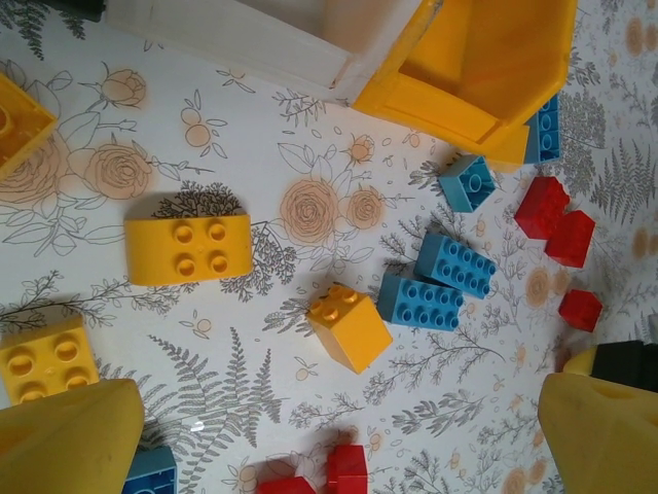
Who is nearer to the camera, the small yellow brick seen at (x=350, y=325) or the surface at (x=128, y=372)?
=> surface at (x=128, y=372)
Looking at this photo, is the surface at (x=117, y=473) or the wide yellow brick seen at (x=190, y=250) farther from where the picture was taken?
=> wide yellow brick seen at (x=190, y=250)
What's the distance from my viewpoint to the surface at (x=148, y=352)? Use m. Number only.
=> 0.207
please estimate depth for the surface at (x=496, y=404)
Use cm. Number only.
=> 37.0
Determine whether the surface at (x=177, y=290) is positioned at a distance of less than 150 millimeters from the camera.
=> No.
